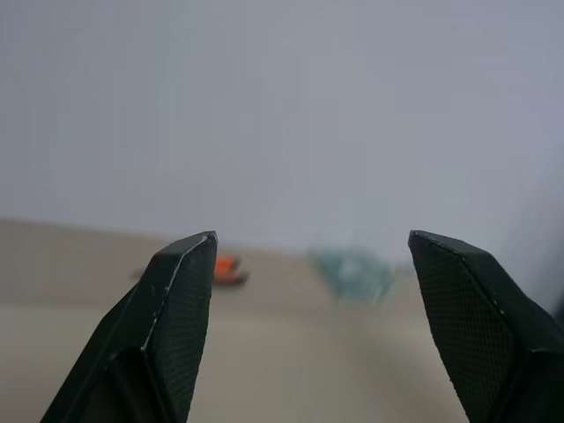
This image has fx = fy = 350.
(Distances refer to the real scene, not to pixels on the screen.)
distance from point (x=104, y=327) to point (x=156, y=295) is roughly 1.0 centimeters
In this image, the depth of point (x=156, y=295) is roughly 6.4 centimeters.
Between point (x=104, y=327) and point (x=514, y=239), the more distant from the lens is point (x=514, y=239).
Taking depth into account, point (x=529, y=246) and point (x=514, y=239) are 5.1 centimeters apart.
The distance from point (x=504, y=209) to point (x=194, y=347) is 94.6 centimeters.
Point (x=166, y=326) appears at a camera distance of 6.4 centimeters.
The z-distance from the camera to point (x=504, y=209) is 83.9 centimeters.
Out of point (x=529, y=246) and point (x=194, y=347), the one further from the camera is point (x=529, y=246).
